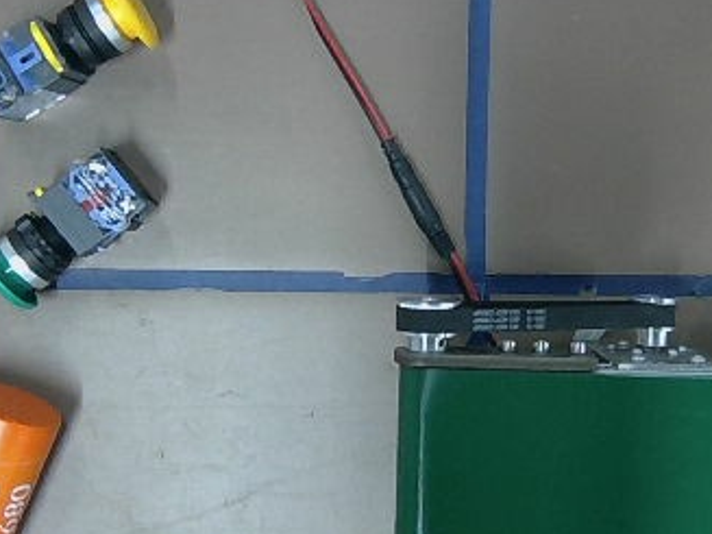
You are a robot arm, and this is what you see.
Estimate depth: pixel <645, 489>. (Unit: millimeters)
410 mm
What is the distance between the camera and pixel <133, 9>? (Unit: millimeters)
441 mm
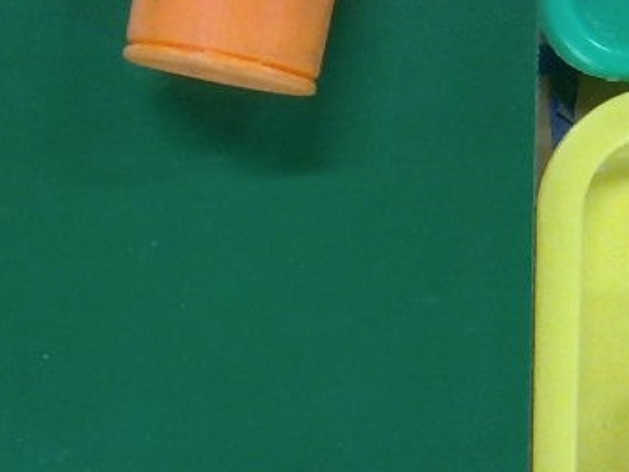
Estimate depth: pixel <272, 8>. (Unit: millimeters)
181 mm
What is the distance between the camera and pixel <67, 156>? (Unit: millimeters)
208 mm
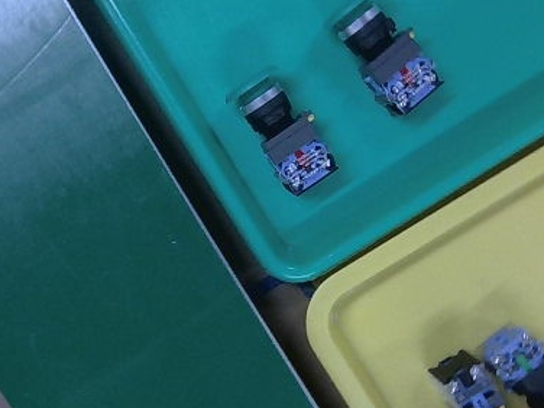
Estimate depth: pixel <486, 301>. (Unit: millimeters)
467 mm
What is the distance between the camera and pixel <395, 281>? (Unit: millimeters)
460 mm
